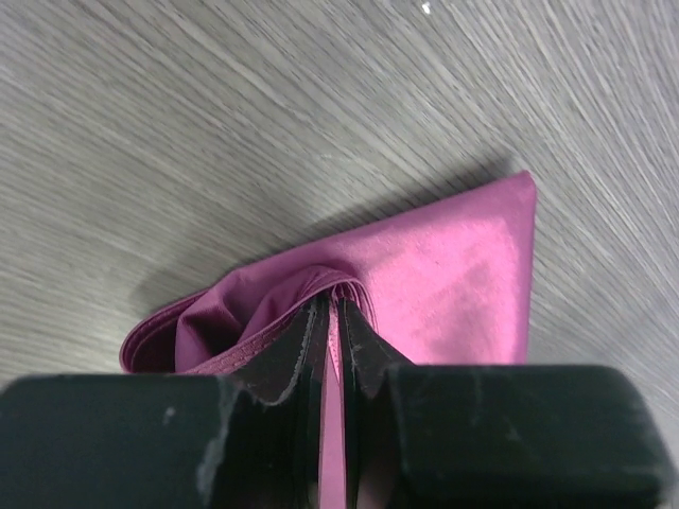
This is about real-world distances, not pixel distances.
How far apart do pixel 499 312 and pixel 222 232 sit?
0.13 metres

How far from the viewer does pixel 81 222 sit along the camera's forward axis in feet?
0.40

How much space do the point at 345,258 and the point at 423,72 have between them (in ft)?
0.22

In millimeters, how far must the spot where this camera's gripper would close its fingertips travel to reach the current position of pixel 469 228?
63

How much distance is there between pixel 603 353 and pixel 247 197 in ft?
0.82

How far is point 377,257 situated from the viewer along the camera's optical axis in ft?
0.53

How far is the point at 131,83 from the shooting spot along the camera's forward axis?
0.356 ft

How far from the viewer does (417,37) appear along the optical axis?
0.412 feet

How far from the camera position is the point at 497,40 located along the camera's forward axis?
134mm

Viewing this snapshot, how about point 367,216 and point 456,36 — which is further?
point 367,216

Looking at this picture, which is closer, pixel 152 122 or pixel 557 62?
pixel 152 122

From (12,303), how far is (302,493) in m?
0.11

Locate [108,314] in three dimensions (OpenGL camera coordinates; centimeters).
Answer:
(-7.9, -2.0, -14.1)

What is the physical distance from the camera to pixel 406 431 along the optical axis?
0.03m

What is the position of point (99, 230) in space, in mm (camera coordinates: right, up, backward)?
(-73, 8, -126)

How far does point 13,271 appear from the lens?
124mm

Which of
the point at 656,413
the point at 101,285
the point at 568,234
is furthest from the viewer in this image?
the point at 656,413

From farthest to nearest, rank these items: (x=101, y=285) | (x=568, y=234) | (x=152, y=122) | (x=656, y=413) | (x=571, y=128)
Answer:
(x=656, y=413), (x=568, y=234), (x=571, y=128), (x=101, y=285), (x=152, y=122)

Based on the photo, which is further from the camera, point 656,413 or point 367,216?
point 656,413

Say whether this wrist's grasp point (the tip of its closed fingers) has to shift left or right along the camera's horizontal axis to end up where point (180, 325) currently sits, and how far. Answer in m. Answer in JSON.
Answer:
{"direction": "left", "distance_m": 0.054}

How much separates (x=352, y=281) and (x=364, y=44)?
0.08 metres

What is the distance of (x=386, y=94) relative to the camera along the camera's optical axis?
0.13 meters

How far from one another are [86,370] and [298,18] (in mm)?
139

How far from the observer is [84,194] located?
0.12m

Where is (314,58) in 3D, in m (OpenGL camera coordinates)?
(-0.008, 0.057, -0.120)

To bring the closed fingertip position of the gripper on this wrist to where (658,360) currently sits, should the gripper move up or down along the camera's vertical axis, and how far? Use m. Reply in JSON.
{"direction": "down", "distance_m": 0.056}

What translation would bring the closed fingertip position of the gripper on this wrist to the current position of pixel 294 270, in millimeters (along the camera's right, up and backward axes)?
(-13, 13, -2)
